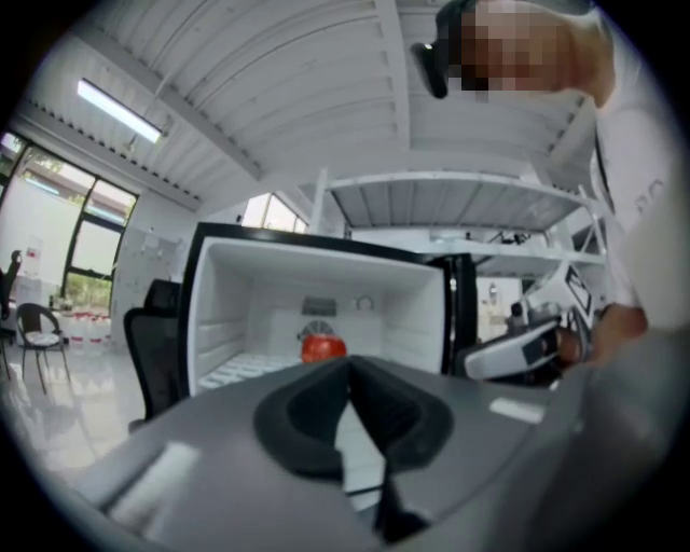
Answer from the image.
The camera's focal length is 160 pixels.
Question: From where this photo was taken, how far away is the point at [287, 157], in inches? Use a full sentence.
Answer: In camera coordinates, the point at [287, 157] has a depth of 69.5 in.

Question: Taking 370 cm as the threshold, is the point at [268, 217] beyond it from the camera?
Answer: yes

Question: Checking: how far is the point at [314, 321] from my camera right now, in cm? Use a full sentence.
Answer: The estimated depth of the point at [314, 321] from the camera is 39.0 cm.

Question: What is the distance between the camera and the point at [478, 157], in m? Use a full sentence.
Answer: The point at [478, 157] lies at roughly 1.186 m from the camera.

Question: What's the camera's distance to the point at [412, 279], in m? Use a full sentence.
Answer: The depth of the point at [412, 279] is 0.292 m.

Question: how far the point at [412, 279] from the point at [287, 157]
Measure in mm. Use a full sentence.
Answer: The estimated distance from the point at [287, 157] to the point at [412, 279] is 2305 mm.

